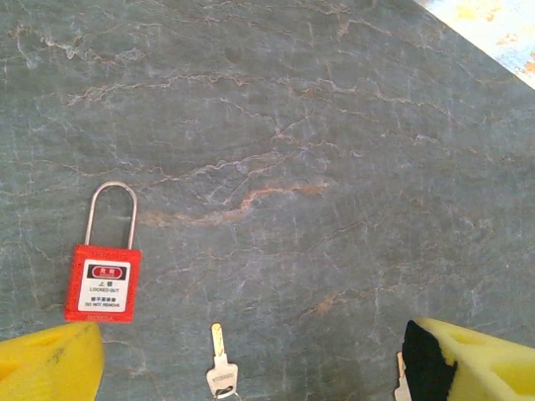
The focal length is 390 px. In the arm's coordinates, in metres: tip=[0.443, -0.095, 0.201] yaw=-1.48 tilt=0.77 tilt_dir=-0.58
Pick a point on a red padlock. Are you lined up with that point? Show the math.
Red padlock: at (104, 283)
Going straight down, the gripper lands at: (115, 284)
Gap right in the picture ~ -0.006 m
Gap up in the picture ~ 0.001 m
Picture right, in the arm's axes = (cos(yaw), sin(yaw)) = (cos(-1.48), sin(-1.48)) = (0.091, -0.996)
Picture up, in the arm's axes = (-sin(yaw), cos(yaw)) = (0.996, 0.091)
Move = gap right * picture right + gap up * picture up = -0.006 * (0.091, -0.996) + 0.001 * (0.996, 0.091) = (0.000, 0.006) m
New position = tip + move = (0.443, -0.095) + (0.000, 0.006) = (0.443, -0.089) m
Length of the move = sqrt(0.000**2 + 0.006**2) = 0.006 m
Lined up (within 0.02 m)? 0.006 < 0.02, so yes
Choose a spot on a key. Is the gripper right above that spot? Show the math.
Key: at (222, 377)
Going straight down, the gripper lands at: (115, 284)
Gap right in the picture ~ 0.081 m
Gap up in the picture ~ -0.073 m
Picture right, in the arm's axes = (cos(yaw), sin(yaw)) = (cos(-1.48), sin(-1.48)) = (0.091, -0.996)
Picture up, in the arm's axes = (-sin(yaw), cos(yaw)) = (0.996, 0.091)
Move = gap right * picture right + gap up * picture up = 0.081 * (0.091, -0.996) + (-0.073) * (0.996, 0.091) = (-0.065, -0.087) m
New position = tip + move = (0.443, -0.095) + (-0.065, -0.087) = (0.378, -0.182) m
Length of the move = sqrt((-0.065)**2 + (-0.087)**2) = 0.109 m
Lined up (within 0.02 m)? 0.109 >= 0.02, so no
